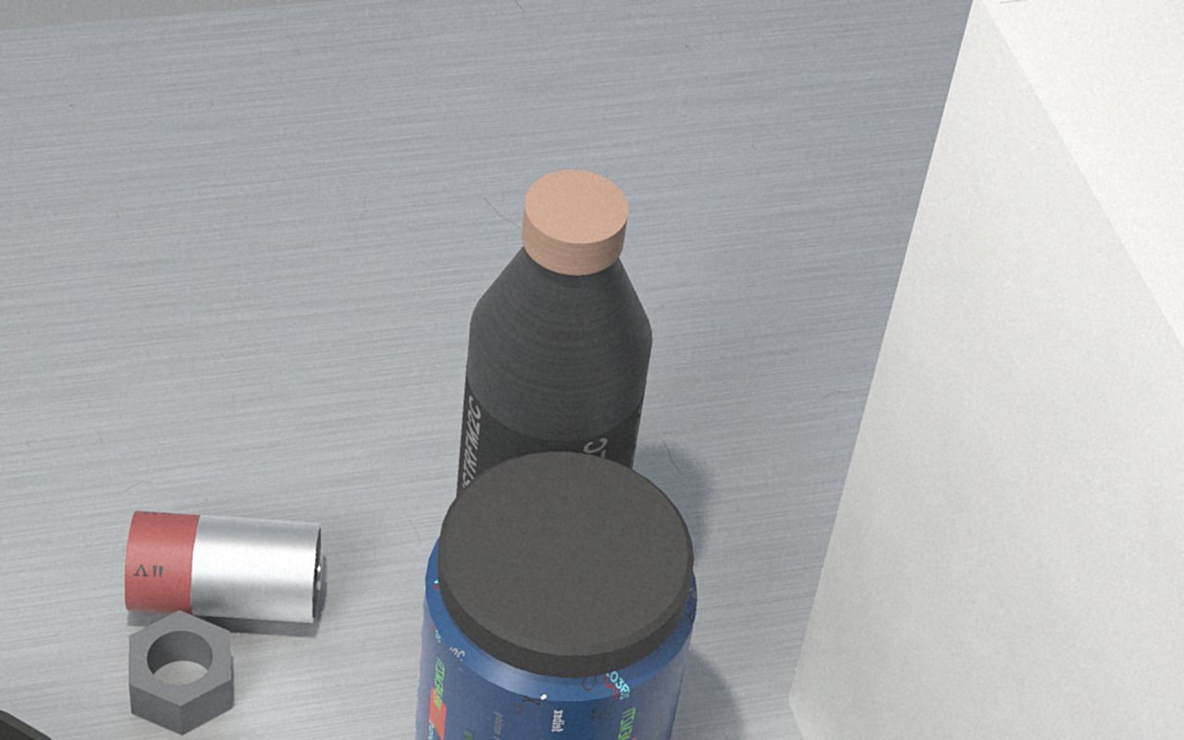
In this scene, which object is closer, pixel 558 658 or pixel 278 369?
pixel 558 658

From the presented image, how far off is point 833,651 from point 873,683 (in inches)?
1.28

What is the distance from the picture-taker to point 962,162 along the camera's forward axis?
2.025ft

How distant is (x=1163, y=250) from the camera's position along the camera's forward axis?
540 millimetres

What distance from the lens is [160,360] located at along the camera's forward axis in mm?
893

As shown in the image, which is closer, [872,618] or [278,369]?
[872,618]

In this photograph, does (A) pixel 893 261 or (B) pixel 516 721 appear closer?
(B) pixel 516 721

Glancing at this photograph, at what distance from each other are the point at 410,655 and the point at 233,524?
0.238ft

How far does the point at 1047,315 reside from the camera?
0.58 meters

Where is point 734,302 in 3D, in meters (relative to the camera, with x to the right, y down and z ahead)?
(0.054, -0.026, 0.939)

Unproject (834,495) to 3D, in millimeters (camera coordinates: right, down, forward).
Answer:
(86, 45, 880)

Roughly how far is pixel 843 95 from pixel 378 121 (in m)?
0.19

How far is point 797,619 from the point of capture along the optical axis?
84.2 centimetres

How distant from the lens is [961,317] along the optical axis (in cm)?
63.2

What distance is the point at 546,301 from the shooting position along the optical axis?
2.364ft

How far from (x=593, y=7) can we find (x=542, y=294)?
350mm

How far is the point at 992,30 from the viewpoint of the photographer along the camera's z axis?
0.59 metres

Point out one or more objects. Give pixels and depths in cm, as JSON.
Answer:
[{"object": "nut", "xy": [174, 647], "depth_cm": 80.2}]
